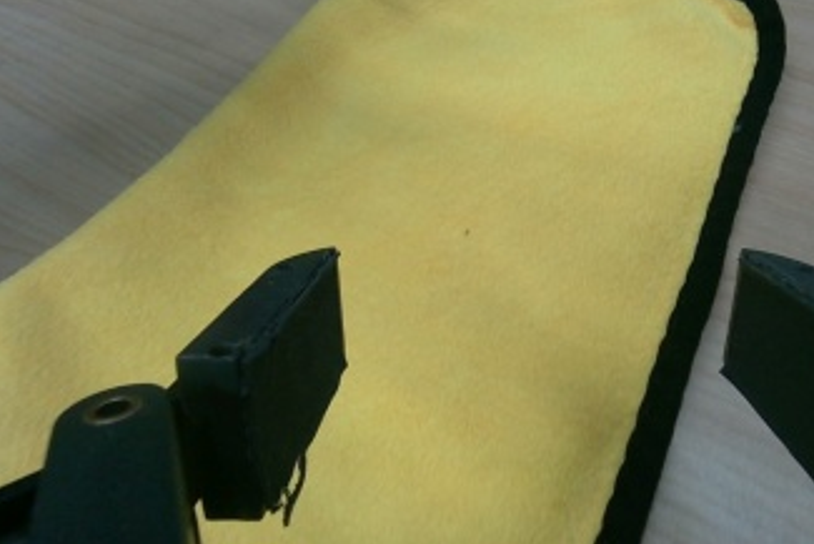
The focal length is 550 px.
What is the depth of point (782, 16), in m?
0.237
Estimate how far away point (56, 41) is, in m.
0.302
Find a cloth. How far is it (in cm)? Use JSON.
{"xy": [459, 109], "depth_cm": 22.2}
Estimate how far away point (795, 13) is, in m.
0.237
